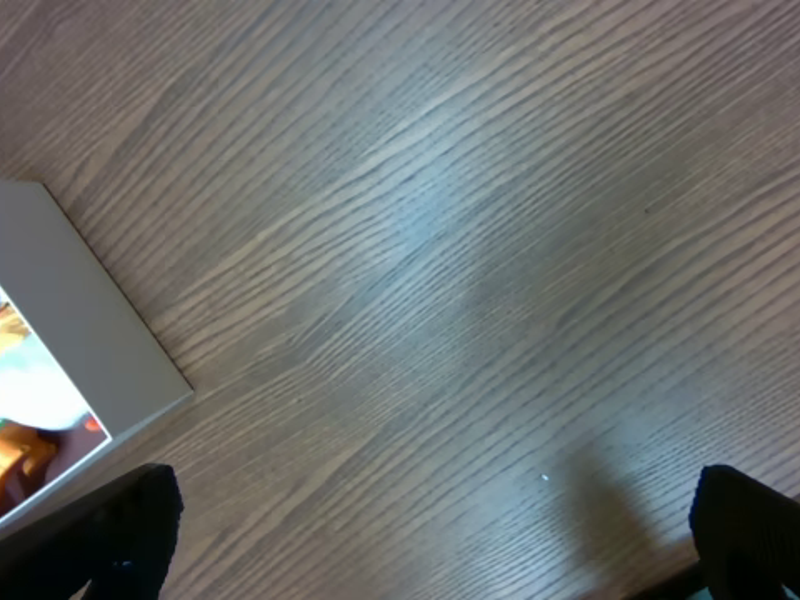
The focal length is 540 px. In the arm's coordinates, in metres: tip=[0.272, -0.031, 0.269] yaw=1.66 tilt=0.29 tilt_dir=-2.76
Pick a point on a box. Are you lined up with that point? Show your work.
Box: at (25, 249)
Where the gripper would land: (464, 288)
Error right in the image ≈ -0.279 m
Error up in the image ≈ 0.026 m
Image right, in the arm's axes = (cos(yaw), sin(yaw)) = (cos(1.66), sin(1.66)) = (-0.089, 0.996)
Image up, in the arm's axes = (-sin(yaw), cos(yaw)) = (-0.996, -0.089)
Move = error right * image right + error up * image up = -0.279 * (-0.089, 0.996) + 0.026 * (-0.996, -0.089) = (-0.001, -0.280) m
Goal = tip + move = (0.272, -0.031) + (-0.001, -0.280) = (0.271, -0.311) m
Distance to move = sqrt((-0.001)^2 + (-0.280)^2) = 0.280 m
Lined up (within 0.02 m)? 0.280 >= 0.02, so no
